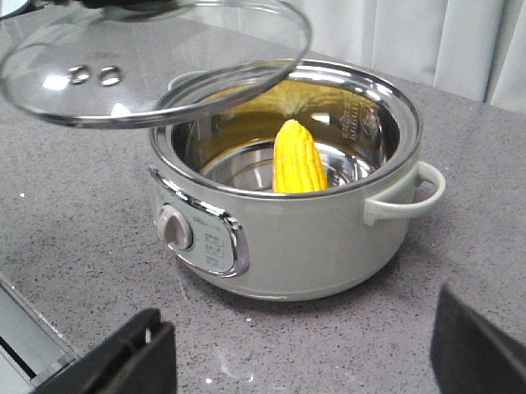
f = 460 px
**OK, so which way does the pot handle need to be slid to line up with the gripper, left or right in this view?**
left

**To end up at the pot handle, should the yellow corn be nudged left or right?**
right

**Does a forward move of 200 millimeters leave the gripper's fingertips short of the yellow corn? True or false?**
true

